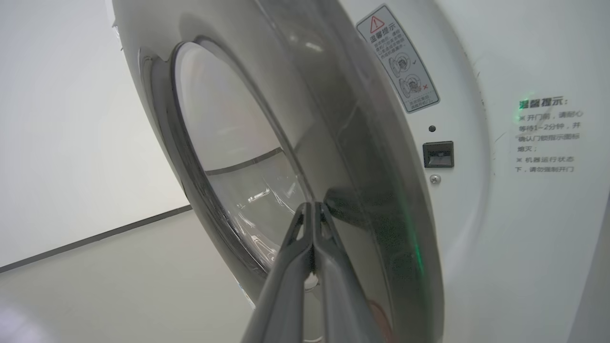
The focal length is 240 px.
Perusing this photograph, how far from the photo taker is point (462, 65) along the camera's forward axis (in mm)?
142

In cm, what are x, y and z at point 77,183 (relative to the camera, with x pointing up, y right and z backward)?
(-6.9, -112.8, -114.3)

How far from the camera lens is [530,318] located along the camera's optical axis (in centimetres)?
17.2

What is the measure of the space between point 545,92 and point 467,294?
17.2 cm

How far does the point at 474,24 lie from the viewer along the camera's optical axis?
0.410 ft

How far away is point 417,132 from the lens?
0.18 meters

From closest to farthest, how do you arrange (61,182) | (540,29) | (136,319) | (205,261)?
(540,29)
(136,319)
(205,261)
(61,182)

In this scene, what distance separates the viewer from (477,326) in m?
0.21

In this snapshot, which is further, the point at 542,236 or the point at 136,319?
the point at 136,319

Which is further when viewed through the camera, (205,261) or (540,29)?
(205,261)

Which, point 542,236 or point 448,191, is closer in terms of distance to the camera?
point 542,236

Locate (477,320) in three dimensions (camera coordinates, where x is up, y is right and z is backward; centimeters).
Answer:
(-13.5, 15.5, -20.3)

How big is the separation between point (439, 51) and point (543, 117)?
0.07 metres

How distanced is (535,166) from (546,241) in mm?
54

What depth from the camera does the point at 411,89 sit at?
0.17 metres

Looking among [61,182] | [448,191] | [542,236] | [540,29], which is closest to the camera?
[540,29]

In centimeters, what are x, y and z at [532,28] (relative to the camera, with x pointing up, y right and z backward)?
(7.1, 11.4, -11.1)

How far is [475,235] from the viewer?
18.4 cm

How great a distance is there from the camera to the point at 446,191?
188 mm

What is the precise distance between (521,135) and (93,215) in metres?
1.64

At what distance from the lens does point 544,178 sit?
0.13 meters

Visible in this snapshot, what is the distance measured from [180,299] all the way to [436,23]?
971mm

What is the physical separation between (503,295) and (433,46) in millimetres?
195
